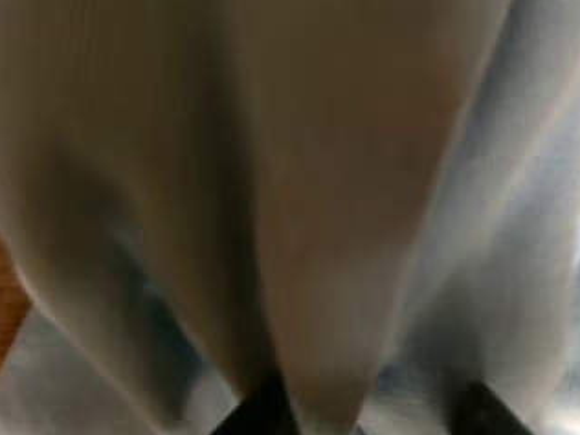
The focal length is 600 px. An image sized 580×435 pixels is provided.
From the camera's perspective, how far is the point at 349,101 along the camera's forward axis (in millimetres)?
81

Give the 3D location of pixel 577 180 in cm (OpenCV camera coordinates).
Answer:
(4.7, -0.6, 9.3)

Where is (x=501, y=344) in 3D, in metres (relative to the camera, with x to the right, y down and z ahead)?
(0.037, 0.022, 0.102)

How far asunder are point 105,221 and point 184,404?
0.04 m

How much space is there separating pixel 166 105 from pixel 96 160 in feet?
0.04

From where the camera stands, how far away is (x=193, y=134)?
0.09 m

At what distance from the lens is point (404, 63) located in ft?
0.26

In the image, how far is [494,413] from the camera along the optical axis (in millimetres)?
76

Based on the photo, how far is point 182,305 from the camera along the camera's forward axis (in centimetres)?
10.0

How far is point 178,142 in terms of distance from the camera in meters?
0.09

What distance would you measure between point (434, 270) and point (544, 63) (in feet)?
0.12

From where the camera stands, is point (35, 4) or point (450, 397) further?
point (450, 397)

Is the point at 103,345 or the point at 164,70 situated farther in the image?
the point at 103,345

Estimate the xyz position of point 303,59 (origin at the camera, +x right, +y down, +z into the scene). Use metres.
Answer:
(0.002, -0.021, 0.080)

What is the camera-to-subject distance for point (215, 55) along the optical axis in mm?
83

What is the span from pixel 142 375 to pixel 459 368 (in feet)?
0.18

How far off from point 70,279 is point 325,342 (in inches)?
1.59

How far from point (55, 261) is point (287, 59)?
0.154 ft

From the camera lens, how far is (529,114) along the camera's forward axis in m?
0.08

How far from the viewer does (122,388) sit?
0.367 feet
